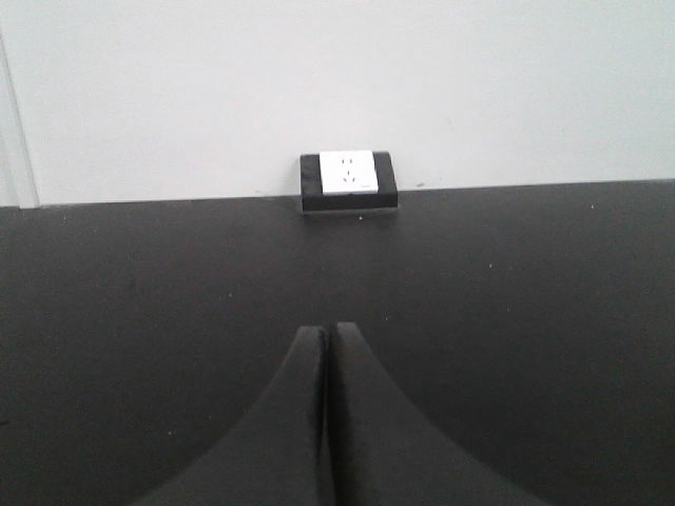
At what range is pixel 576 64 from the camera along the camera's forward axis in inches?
32.48

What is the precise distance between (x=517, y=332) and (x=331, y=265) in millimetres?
222

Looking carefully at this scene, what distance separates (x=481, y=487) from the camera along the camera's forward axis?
6.1cm

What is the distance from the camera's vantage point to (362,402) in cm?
8.4

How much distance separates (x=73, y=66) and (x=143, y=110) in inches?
4.44

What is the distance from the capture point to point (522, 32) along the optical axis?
799 millimetres

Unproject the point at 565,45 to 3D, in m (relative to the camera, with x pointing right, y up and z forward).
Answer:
(0.370, 0.282, 0.812)

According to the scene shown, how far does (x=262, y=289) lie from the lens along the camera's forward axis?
1.826ft

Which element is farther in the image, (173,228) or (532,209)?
(532,209)

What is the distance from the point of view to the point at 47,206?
0.84 metres

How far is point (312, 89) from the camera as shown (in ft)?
2.66

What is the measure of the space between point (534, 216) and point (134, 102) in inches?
24.34

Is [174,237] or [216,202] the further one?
[216,202]

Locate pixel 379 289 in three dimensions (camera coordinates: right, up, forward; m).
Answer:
(0.056, -0.065, 0.551)

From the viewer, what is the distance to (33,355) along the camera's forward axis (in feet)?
1.47

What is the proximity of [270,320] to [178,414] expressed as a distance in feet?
0.45

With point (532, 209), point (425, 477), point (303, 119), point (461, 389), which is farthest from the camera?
point (303, 119)

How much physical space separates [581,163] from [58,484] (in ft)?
2.84

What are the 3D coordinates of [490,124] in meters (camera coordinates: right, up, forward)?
(0.268, 0.168, 0.852)

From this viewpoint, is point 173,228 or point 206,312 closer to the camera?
point 206,312

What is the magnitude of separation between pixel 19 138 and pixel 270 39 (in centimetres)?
41.6

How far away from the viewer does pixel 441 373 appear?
41.5 centimetres

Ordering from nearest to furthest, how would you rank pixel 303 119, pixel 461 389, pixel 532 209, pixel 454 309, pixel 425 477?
pixel 425 477 → pixel 461 389 → pixel 454 309 → pixel 532 209 → pixel 303 119
